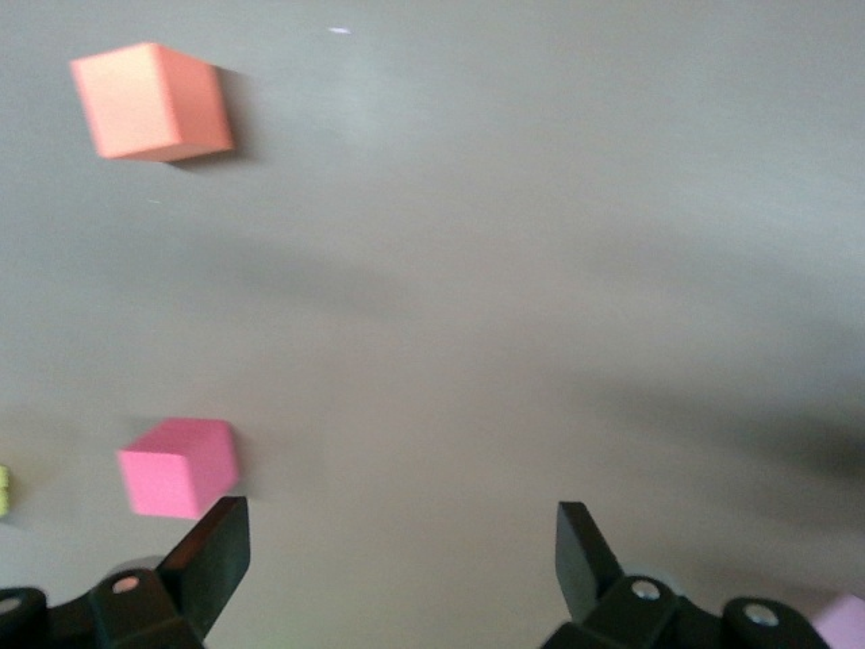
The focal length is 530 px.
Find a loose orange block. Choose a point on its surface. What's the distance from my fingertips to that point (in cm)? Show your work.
Where the fingertips would meet: pixel (403, 528), depth ~ 16.4 cm
Loose orange block: pixel (152, 102), depth ~ 33.0 cm
Ahead = object depth - fingertip depth = 33.0 - 16.4 = 16.6 cm
Right of the fingertips ~ -17.1 cm
Down from the fingertips ~ -20.7 cm
Total distance = sqrt(ahead**2 + right**2 + down**2) = sqrt(16.6**2 + (-17.1)**2 + (-20.7)**2) = 31.6 cm
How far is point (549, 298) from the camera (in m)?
0.382
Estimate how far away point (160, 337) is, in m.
0.448
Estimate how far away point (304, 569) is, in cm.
49.2
